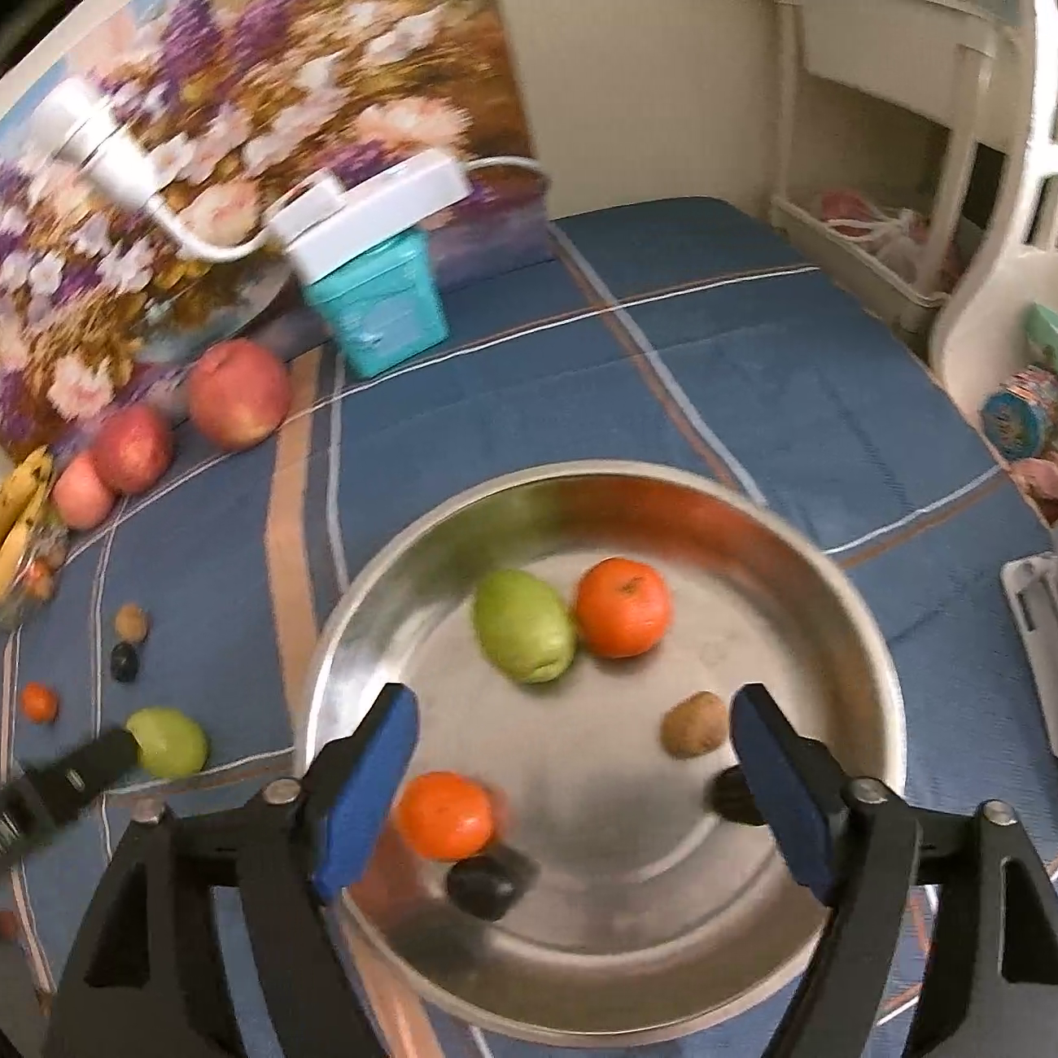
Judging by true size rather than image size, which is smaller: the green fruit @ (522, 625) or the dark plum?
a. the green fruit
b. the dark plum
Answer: b
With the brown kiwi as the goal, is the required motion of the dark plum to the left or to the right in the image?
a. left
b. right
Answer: b
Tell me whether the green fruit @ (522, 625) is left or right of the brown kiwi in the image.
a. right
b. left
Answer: b
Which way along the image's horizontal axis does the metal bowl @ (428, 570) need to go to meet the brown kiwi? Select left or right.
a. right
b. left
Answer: a
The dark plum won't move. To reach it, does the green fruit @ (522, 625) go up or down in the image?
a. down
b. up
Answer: a
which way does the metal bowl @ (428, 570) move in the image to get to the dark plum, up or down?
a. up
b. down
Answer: b
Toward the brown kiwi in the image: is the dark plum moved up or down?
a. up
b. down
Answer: a
